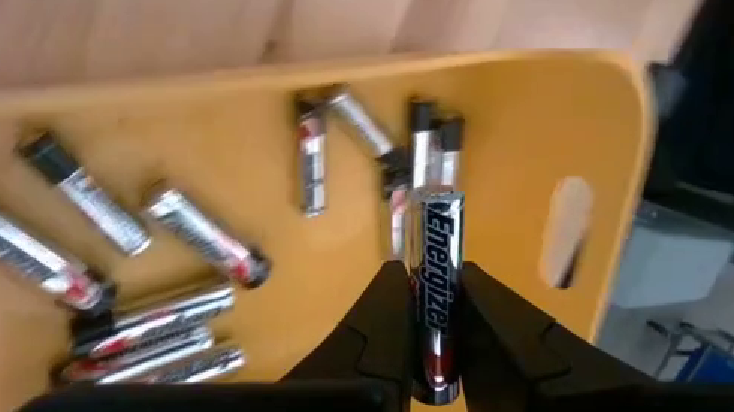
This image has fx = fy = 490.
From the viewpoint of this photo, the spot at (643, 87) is 145mm away.
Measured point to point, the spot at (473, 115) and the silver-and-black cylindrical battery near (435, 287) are 129mm apart.
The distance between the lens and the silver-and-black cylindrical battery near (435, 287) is 86mm.
